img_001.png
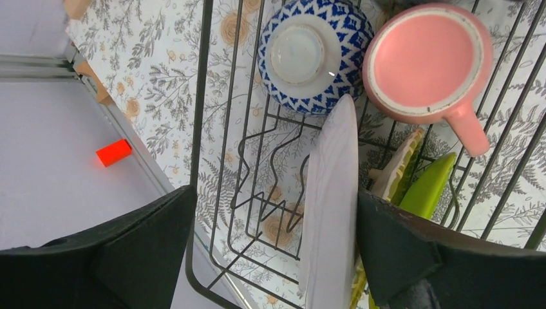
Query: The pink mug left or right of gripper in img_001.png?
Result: Right
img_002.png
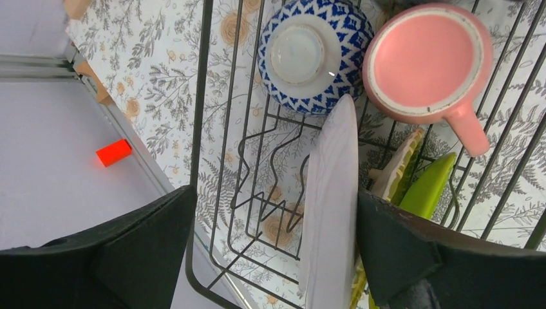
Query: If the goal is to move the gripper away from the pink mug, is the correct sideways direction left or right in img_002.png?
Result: Left
